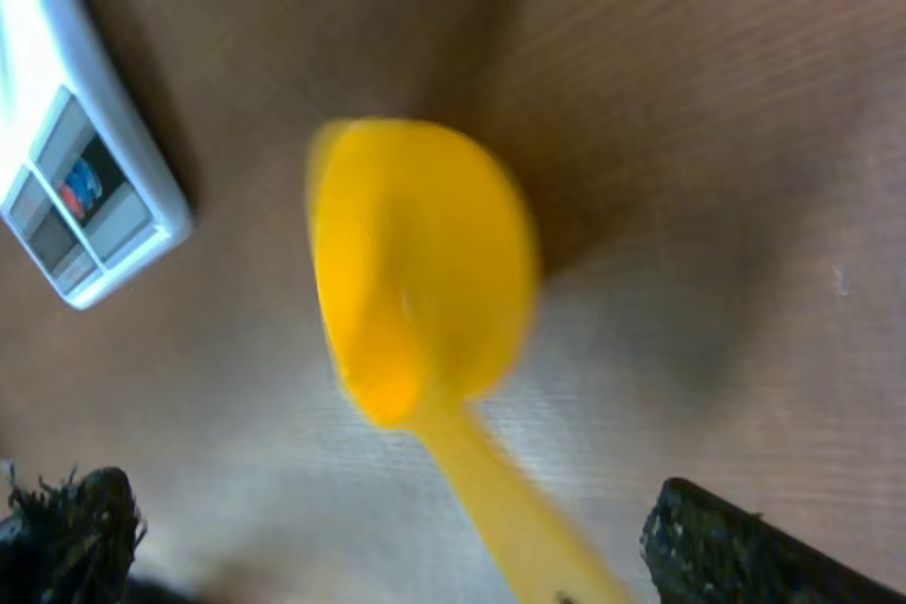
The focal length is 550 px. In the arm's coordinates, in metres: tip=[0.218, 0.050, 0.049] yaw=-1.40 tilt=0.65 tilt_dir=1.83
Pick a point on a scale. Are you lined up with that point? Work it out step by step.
Scale: pixel (24, 101)
Going straight down, the gripper lands at: (546, 350)
Offset right in the picture ≈ -0.224 m
Offset up in the picture ≈ 0.044 m
Picture right, in the arm's axes = (cos(yaw), sin(yaw)) = (cos(-1.40), sin(-1.40)) = (0.170, -0.985)
Picture up, in the arm's axes = (-sin(yaw), cos(yaw)) = (0.985, 0.170)
Move = offset right * picture right + offset up * picture up = -0.224 * (0.170, -0.985) + 0.044 * (0.985, 0.170) = (0.005, 0.228) m
Target = tip + move = (0.218, 0.050) + (0.005, 0.228) = (0.223, 0.278) m
Length of the move = sqrt(0.005^2 + 0.228^2) = 0.228 m
Lined up (within 0.02 m)? 0.228 >= 0.02, so no
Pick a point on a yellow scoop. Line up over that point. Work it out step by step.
Yellow scoop: pixel (420, 220)
Going straight down, the gripper lands at: (546, 350)
Offset right in the picture ≈ -0.019 m
Offset up in the picture ≈ 0.038 m
Picture right, in the arm's axes = (cos(yaw), sin(yaw)) = (cos(-1.40), sin(-1.40)) = (0.170, -0.985)
Picture up, in the arm's axes = (-sin(yaw), cos(yaw)) = (0.985, 0.170)
Move = offset right * picture right + offset up * picture up = -0.019 * (0.170, -0.985) + 0.038 * (0.985, 0.170) = (0.034, 0.025) m
Target = tip + move = (0.218, 0.050) + (0.034, 0.025) = (0.252, 0.075) m
Length of the move = sqrt(0.034^2 + 0.025^2) = 0.042 m
Lined up before moving (within 0.02 m)? 0.042 >= 0.02, so no
